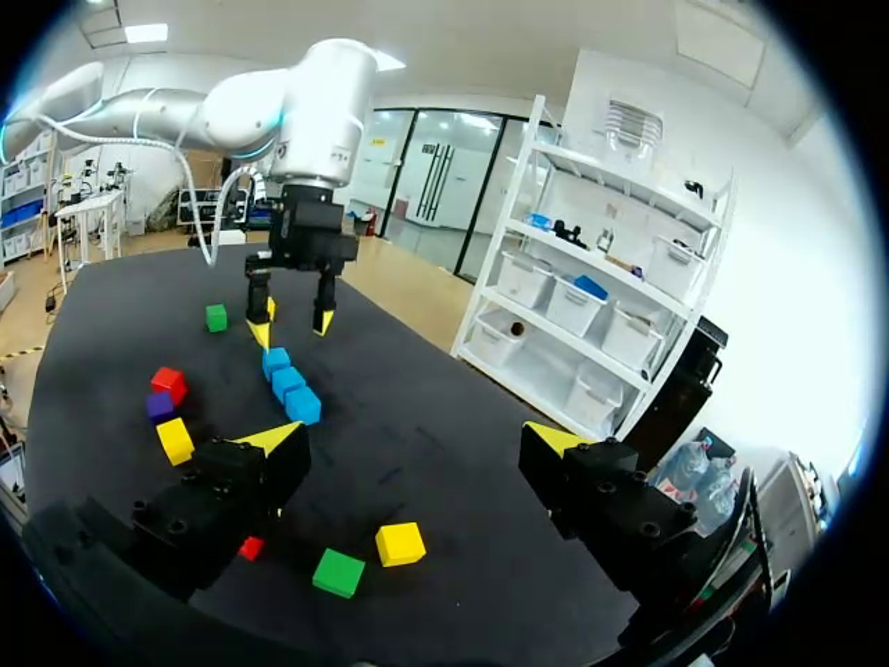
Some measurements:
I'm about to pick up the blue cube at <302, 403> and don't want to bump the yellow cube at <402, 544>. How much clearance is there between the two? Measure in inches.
5.6
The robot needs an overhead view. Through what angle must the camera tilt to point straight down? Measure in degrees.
64
